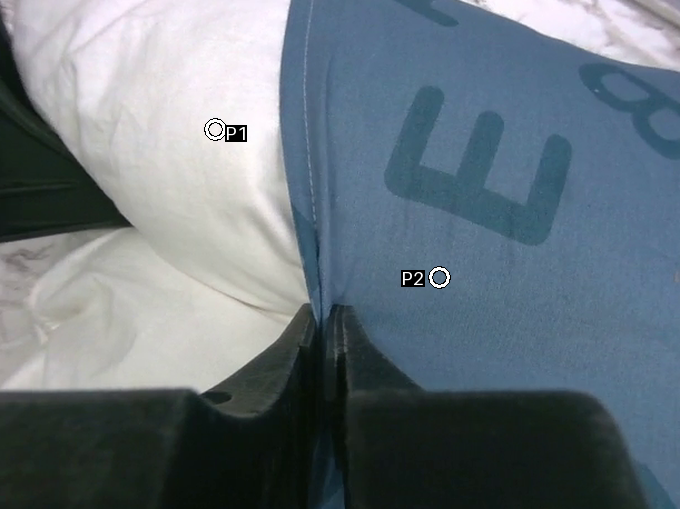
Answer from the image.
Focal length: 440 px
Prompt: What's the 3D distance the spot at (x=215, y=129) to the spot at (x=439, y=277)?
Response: around 10.1cm

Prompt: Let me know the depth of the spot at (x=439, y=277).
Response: around 15.0cm

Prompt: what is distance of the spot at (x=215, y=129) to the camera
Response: around 16.9cm

